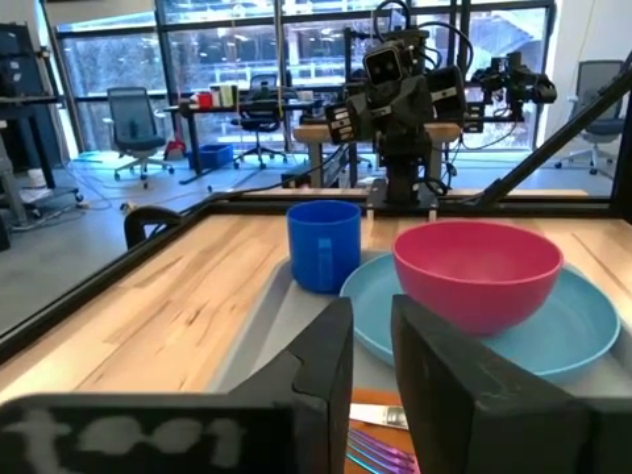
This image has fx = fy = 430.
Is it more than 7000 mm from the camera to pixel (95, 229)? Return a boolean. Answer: false
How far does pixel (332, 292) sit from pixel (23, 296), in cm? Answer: 267.7 cm
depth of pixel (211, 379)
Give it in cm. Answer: 37.3 cm
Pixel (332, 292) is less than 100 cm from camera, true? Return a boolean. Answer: true
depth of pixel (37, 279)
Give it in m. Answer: 2.725 m
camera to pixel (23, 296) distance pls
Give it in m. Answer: 2.521 m
